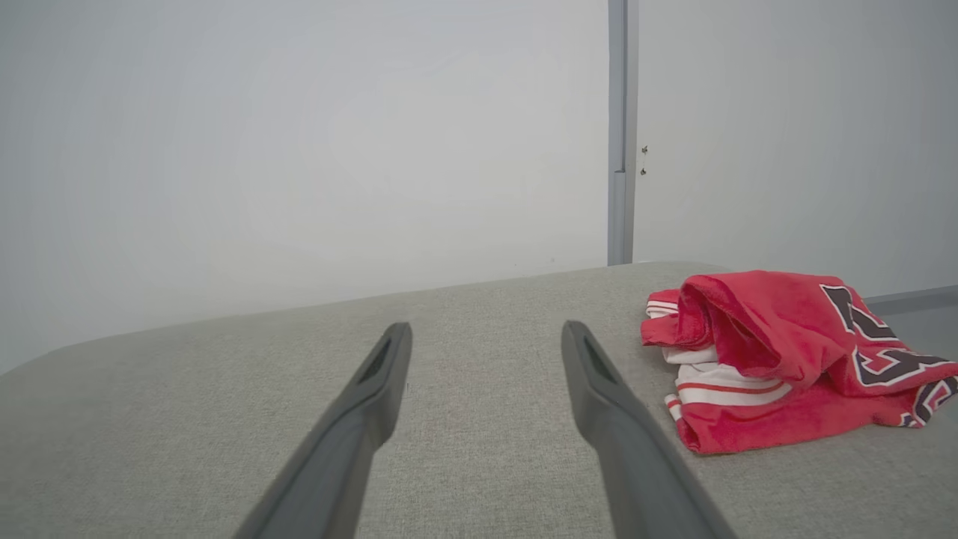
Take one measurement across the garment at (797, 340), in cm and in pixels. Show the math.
True size ≈ 11.9 cm
Opposite edges: (789, 272), (811, 439)
Apparent size = √((811 - 789)² + (439 - 272)²) = 168 px
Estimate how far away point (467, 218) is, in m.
0.661
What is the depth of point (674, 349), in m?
0.286
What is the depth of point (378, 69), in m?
0.559
